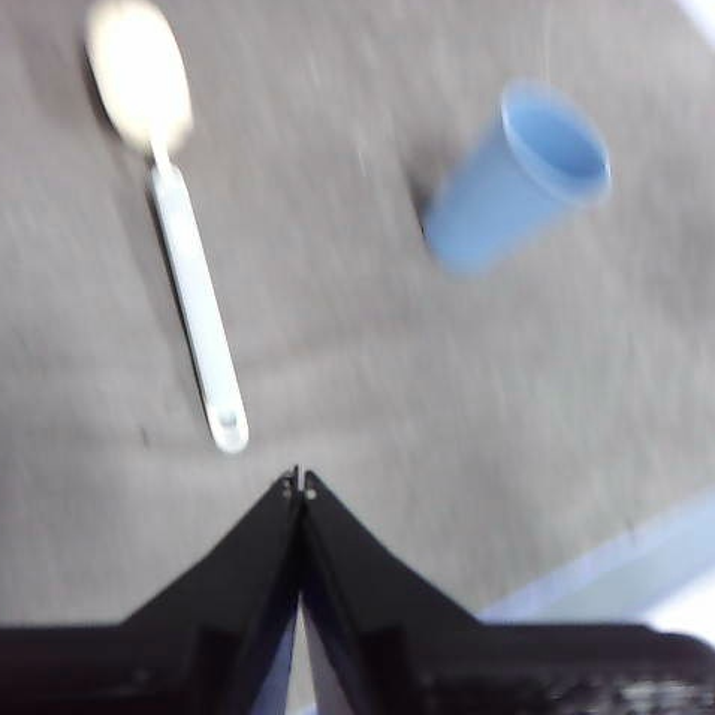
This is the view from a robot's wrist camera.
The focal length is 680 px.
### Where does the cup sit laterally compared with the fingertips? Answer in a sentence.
The left/right displacement of the cup relative to the tool tip is 4.9 inches to the right.

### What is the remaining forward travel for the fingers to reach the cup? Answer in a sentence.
The gripper's remaining advance to be level with the cup is 11.5 inches.

